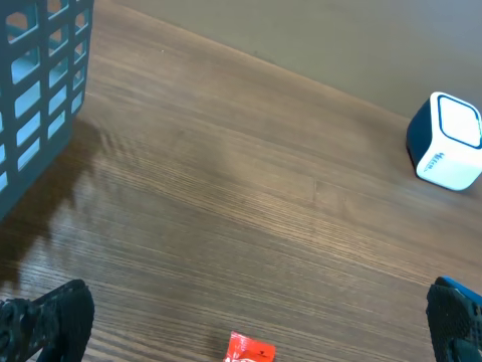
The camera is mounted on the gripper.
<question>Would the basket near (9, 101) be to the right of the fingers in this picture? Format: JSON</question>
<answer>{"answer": false}</answer>
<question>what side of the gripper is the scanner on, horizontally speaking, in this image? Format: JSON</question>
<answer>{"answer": "right"}</answer>
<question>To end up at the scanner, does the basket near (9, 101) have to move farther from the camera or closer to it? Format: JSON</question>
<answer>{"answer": "farther"}</answer>
